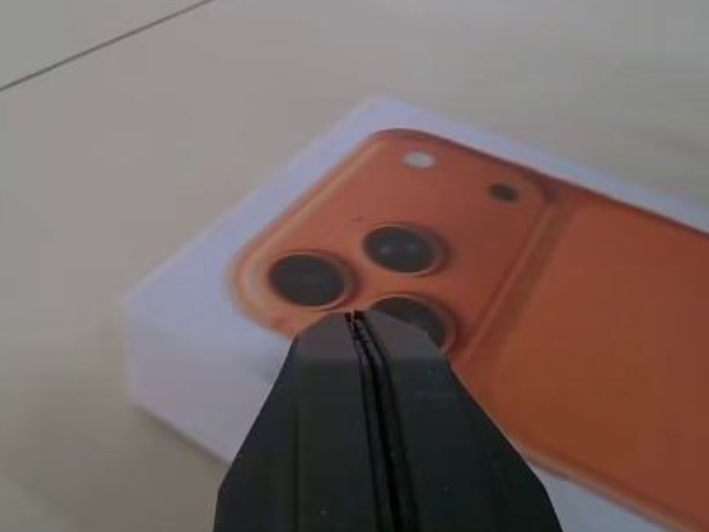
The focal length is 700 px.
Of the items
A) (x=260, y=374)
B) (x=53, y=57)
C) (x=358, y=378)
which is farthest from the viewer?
(x=53, y=57)

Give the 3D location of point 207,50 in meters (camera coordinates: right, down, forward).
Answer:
(-0.056, -0.082, 0.256)

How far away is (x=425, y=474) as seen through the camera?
0.064 meters

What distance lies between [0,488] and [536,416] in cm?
9.1

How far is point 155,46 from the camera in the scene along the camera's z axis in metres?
0.253

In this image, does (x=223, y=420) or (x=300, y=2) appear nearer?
(x=223, y=420)

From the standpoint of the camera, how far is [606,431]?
0.115 m

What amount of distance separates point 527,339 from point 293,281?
0.044 meters

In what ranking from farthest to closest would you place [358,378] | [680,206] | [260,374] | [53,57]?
1. [53,57]
2. [680,206]
3. [260,374]
4. [358,378]

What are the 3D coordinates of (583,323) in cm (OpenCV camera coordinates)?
(4.2, 1.1, 13.2)

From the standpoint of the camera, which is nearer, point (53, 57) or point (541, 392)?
point (541, 392)

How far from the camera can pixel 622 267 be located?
0.144 metres

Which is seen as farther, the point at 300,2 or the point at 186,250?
the point at 300,2

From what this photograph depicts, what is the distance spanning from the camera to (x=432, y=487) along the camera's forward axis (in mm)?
63

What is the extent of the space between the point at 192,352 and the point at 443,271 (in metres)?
0.051

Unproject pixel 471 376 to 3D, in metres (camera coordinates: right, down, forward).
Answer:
(0.019, 0.019, 0.118)

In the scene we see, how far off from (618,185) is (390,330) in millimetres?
98

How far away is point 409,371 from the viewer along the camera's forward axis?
0.250ft

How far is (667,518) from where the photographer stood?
4.10 inches

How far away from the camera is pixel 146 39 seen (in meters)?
0.258

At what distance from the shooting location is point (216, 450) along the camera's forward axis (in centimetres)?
12.6

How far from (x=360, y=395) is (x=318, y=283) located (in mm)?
57

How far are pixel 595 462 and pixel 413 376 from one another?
4.9 cm
